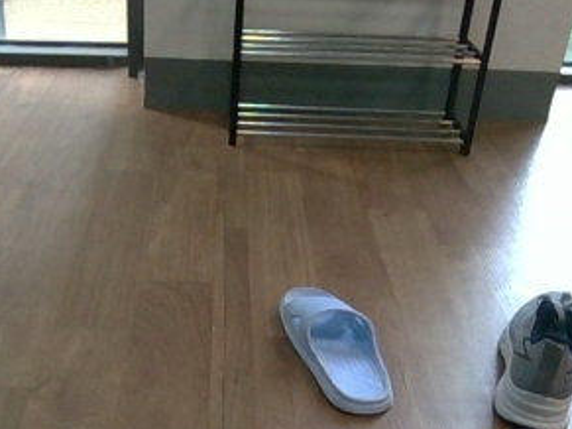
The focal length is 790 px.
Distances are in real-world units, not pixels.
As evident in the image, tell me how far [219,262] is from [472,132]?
751mm

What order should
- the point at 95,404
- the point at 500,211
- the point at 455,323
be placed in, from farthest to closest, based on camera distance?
the point at 500,211, the point at 455,323, the point at 95,404

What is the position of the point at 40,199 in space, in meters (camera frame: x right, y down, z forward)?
(-0.432, -0.027, 1.357)

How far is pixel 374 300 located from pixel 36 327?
46.8 cm

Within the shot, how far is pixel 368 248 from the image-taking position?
4.128ft

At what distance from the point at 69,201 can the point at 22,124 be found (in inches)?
16.80

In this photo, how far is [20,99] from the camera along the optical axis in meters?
1.847

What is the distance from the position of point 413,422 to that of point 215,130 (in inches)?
37.99

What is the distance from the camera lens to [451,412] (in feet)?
2.962

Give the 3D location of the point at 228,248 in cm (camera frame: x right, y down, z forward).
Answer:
(-9.0, 5.4, 122.9)

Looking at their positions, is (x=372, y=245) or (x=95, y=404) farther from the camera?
(x=372, y=245)

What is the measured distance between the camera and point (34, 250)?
118.4cm

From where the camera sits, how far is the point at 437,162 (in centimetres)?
161.0

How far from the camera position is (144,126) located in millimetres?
1712

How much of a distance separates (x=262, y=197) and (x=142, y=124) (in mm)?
445

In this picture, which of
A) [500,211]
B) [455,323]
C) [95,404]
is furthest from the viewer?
[500,211]

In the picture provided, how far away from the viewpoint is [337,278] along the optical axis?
1.166 m

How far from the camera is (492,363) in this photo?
998mm

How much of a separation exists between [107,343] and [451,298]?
49.2 cm

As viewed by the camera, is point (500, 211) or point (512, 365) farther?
point (500, 211)

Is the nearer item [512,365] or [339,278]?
[512,365]

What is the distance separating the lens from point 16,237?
1.221 meters

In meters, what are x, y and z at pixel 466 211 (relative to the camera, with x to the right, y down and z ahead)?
(0.309, -0.002, 1.410)
